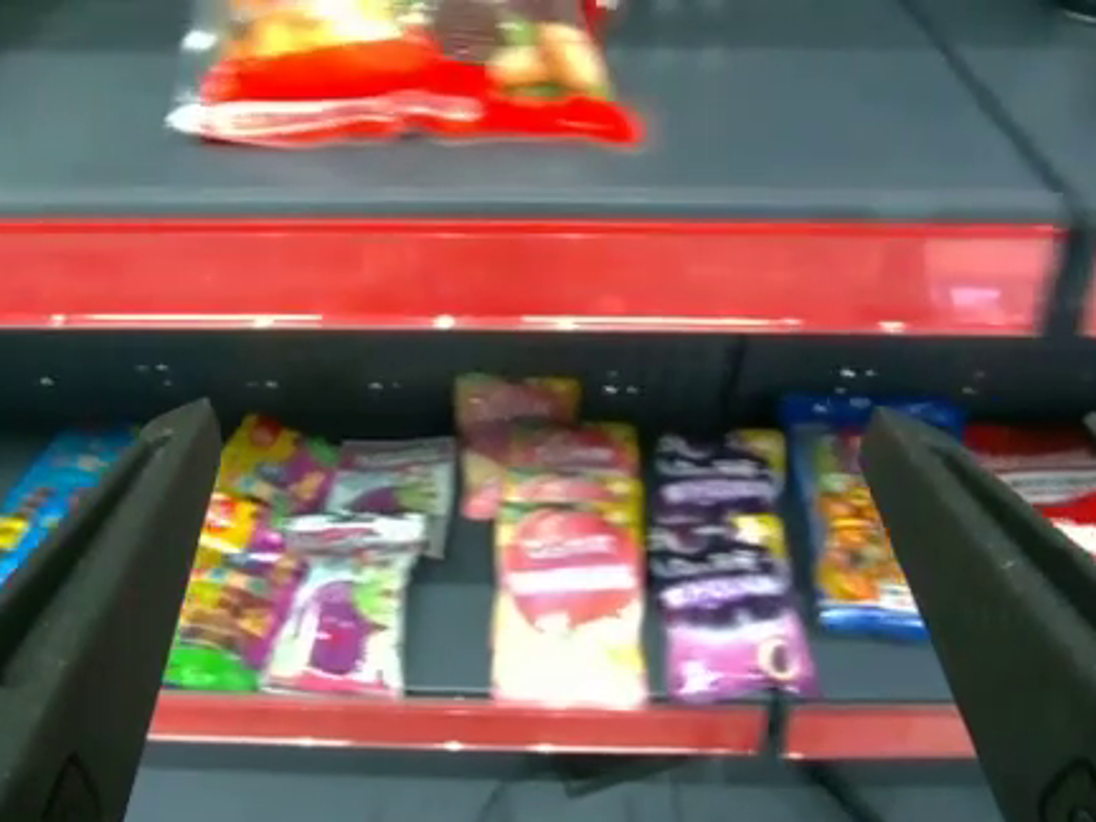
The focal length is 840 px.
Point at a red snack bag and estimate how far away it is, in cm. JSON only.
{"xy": [328, 72], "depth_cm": 33.1}
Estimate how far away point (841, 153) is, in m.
0.33
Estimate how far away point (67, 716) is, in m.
0.08
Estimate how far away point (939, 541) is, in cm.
10.6
